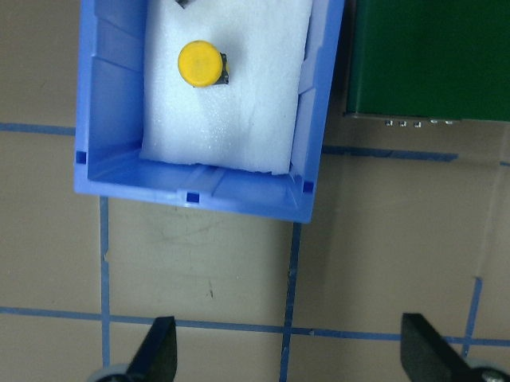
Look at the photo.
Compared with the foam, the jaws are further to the right in the image.
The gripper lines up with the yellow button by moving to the left.
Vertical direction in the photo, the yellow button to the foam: down.
